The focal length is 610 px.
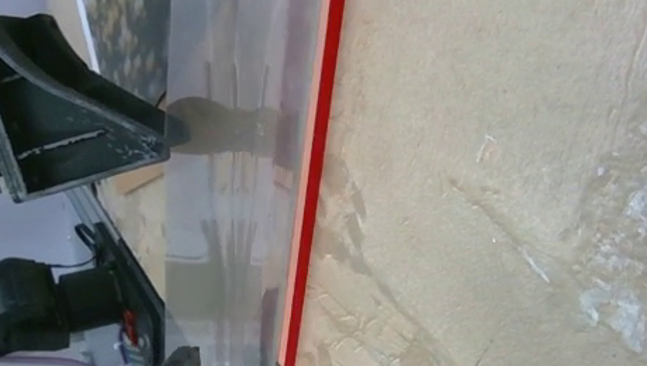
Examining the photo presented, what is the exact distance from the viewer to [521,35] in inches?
7.06

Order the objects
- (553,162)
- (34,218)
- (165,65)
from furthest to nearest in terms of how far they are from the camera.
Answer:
(34,218) → (165,65) → (553,162)

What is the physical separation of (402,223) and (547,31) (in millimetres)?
83

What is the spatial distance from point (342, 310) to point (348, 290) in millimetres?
11

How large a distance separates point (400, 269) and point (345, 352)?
6.2 cm

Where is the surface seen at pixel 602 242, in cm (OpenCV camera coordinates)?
(7.0, 1.6, 16.6)

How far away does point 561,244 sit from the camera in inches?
6.93

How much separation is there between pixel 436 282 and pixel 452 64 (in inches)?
2.87

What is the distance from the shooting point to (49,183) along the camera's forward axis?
0.302 m

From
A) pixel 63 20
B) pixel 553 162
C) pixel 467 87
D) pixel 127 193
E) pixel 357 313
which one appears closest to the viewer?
pixel 553 162

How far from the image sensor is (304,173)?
282 mm

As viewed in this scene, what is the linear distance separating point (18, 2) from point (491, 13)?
0.683 meters

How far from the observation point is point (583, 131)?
6.59 inches

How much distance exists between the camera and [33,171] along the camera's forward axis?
0.978 feet

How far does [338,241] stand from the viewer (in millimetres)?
266

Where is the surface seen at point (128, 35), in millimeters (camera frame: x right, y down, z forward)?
(-146, -110, 452)

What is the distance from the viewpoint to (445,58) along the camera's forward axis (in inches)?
7.98

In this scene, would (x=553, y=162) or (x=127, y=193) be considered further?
(x=127, y=193)

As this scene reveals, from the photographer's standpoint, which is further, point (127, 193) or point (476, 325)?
point (127, 193)

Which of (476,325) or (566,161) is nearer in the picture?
(566,161)

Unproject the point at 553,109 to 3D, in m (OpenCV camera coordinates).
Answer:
(0.059, -0.019, 0.174)

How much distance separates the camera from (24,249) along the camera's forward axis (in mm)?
833
